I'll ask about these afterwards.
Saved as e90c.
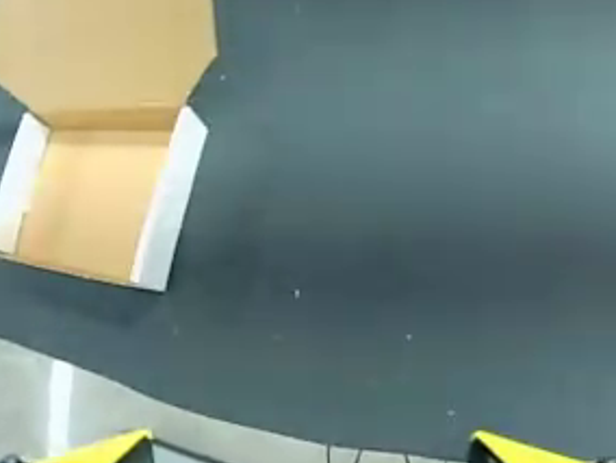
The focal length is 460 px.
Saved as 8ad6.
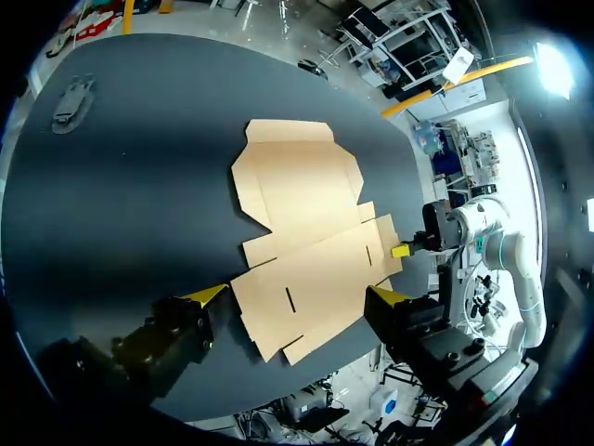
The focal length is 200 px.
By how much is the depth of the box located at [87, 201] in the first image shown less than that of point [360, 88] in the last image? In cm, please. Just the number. 171.7
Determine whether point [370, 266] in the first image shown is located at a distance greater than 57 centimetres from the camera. no
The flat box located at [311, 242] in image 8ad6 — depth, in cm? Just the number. 31.3
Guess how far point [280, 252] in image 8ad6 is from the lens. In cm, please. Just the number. 27.9
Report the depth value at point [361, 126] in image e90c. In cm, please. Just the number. 35.3
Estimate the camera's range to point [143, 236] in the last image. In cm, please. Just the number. 17.8
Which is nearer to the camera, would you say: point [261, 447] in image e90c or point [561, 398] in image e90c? point [561, 398] in image e90c
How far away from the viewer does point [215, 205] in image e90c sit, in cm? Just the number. 36.2
